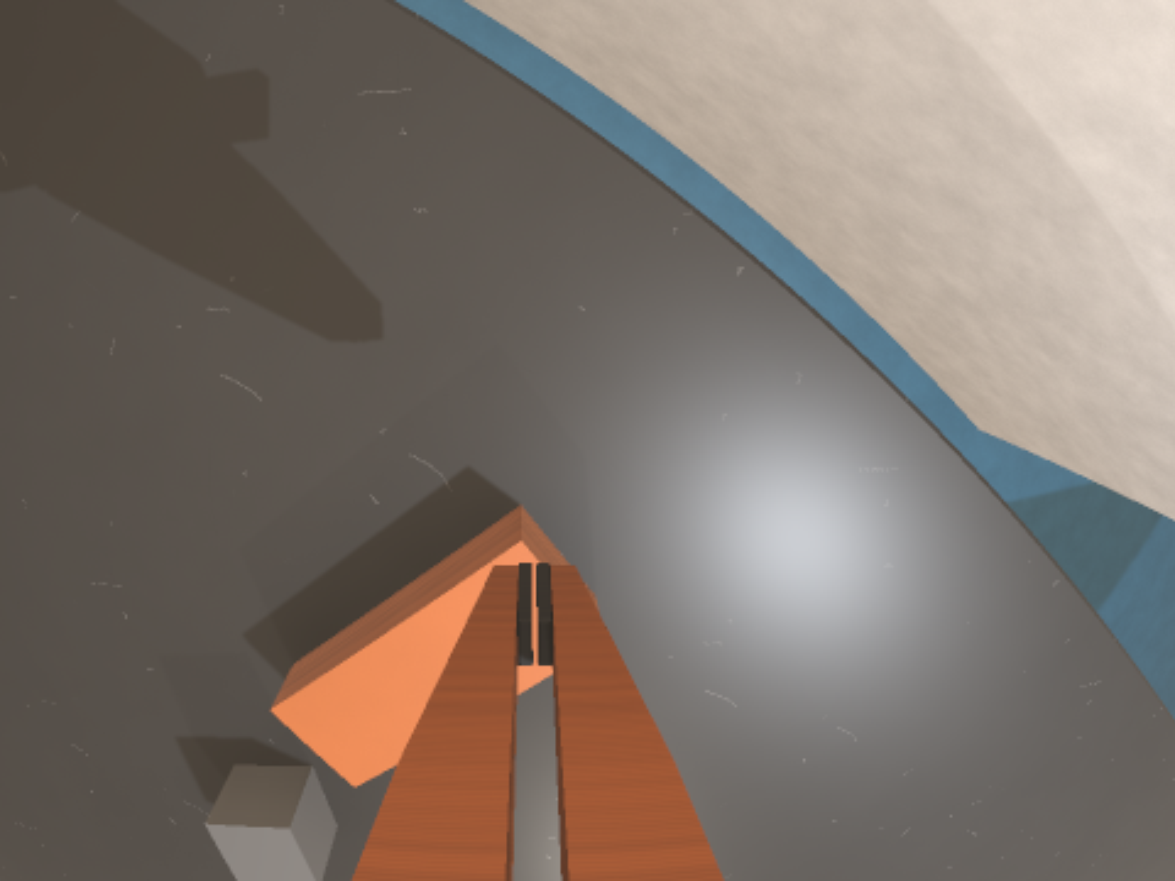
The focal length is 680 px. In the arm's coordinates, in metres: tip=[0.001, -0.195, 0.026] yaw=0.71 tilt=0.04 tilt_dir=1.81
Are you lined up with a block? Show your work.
Block: pixel (402, 654)
Where the gripper would land: (528, 459)
Offset right in the image ≈ -0.037 m
Offset up in the image ≈ -0.050 m
Image right, in the arm's axes = (cos(yaw), sin(yaw)) = (cos(0.71), sin(0.71)) = (0.758, 0.652)
Image up, in the arm's axes = (-sin(yaw), cos(yaw)) = (-0.652, 0.758)
Move = offset right · image right + offset up · image up = -0.037 · (0.758, 0.652) + (-0.050) · (-0.652, 0.758) = (0.005, -0.062) m
New position = tip + move = (0.001, -0.195) + (0.005, -0.062) = (0.006, -0.257) m
Length of the move = √(0.005² + (-0.062)²) = 0.062 m
Lined up (within 0.02 m)? 0.062 ≥ 0.02, so no
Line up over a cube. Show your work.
Cube: pixel (272, 823)
Where the gripper would land: (528, 459)
Offset right in the image ≈ -0.091 m
Offset up in the image ≈ -0.122 m
Image right, in the arm's axes = (cos(yaw), sin(yaw)) = (cos(0.71), sin(0.71)) = (0.758, 0.652)
Image up, in the arm's axes = (-sin(yaw), cos(yaw)) = (-0.652, 0.758)
Move = offset right · image right + offset up · image up = -0.091 · (0.758, 0.652) + (-0.122) · (-0.652, 0.758) = (0.011, -0.152) m
New position = tip + move = (0.001, -0.195) + (0.011, -0.152) = (0.012, -0.347) m
Length of the move = √(0.011² + (-0.152)²) = 0.152 m
Lined up already (within 0.02 m)? 0.152 ≥ 0.02, so no
